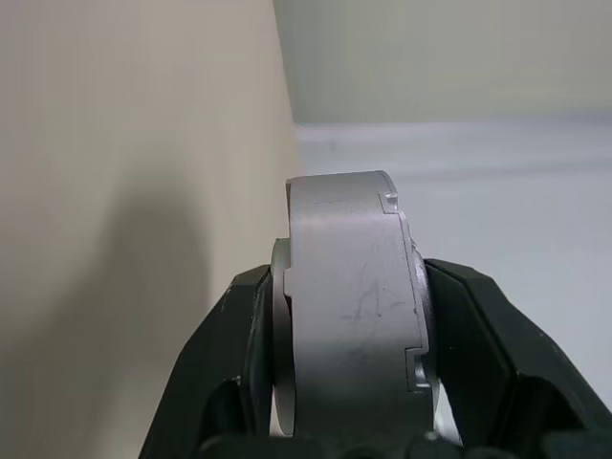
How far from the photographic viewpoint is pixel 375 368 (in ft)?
0.240

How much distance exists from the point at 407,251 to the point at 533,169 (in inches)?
35.97

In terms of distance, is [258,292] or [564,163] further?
[564,163]

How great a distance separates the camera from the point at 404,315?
0.076 m

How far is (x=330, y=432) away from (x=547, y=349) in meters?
0.043

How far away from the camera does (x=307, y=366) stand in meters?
0.073

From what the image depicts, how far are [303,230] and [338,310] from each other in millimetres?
21

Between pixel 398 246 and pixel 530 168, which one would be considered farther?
pixel 530 168

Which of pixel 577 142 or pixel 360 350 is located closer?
pixel 360 350

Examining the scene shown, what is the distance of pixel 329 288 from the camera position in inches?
3.09

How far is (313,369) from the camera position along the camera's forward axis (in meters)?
0.073

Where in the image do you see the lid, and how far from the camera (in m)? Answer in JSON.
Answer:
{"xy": [349, 315], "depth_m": 0.076}

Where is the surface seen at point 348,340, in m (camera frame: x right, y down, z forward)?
(0.008, 0.021, 0.074)

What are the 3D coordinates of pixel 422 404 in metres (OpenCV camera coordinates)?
(0.023, 0.034, 0.074)

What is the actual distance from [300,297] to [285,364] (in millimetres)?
16

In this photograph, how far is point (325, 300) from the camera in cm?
7.7

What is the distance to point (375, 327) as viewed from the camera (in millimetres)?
75

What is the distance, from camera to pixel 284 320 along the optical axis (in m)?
0.083
